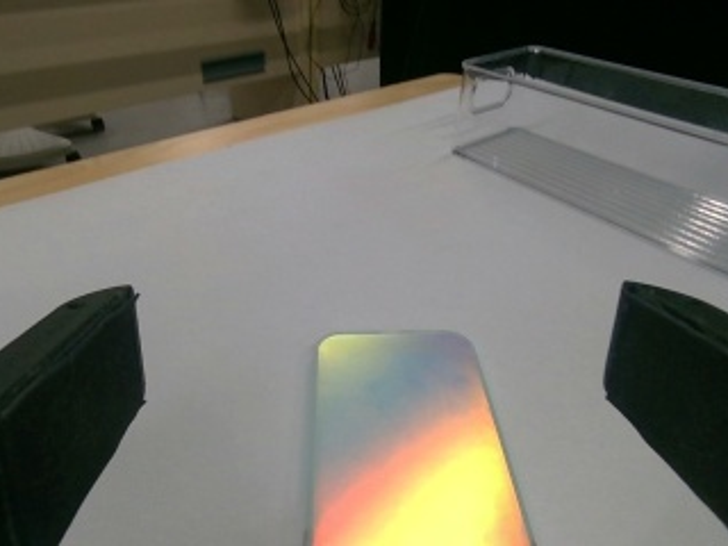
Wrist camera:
Relative to the camera, the phone case at <415, 444> sits at a depth of 199 millimetres.
Of pixel <540, 260> and pixel <697, 522>, the one farther from the camera is pixel <540, 260>.
Pixel <428, 35> has a depth from the camera of 1348 millimetres.
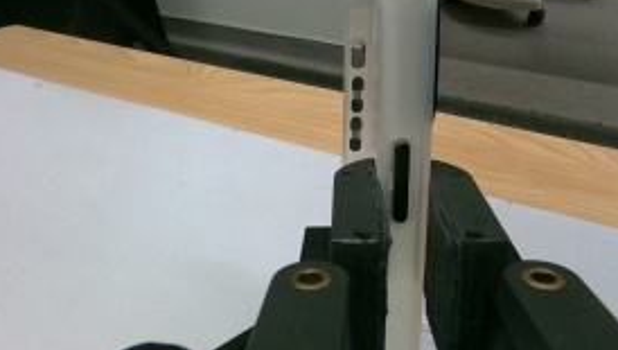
Relative to the camera, the case at <393, 37> sits at a depth of 83 millimetres.
Of pixel <242, 215> and pixel <287, 317>, the one farther from the camera is pixel <242, 215>.
Pixel <258, 118> has a depth from the camera of 412 millimetres.
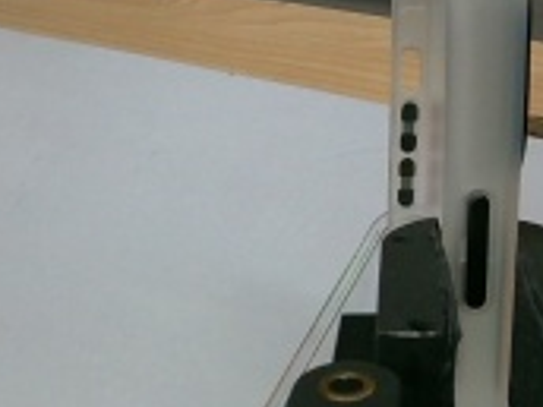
Relative to the camera, the phone case at <459, 93> sits at a depth of 83 millimetres.
Of pixel <415, 332> and pixel <1, 370>, the one farther from the camera is pixel <1, 370>.
Pixel <317, 279> has a depth from the camera of 249 millimetres.
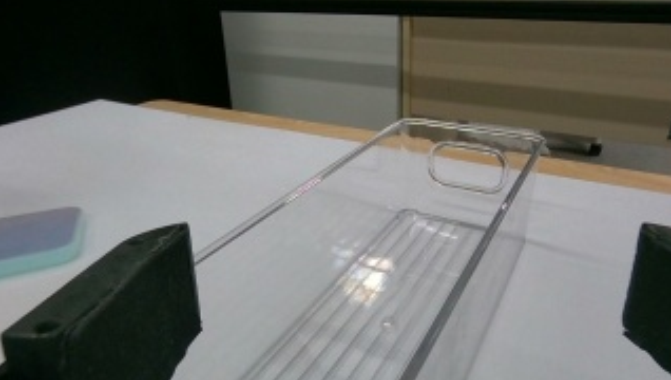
Relative to the camera, the tray at <387, 283> sits at a depth of 267 millimetres.
Of pixel <589, 376> and pixel <68, 5>, the one farther from the camera is pixel <68, 5>.
Pixel <385, 121> has a depth from the camera of 1621 millimetres.
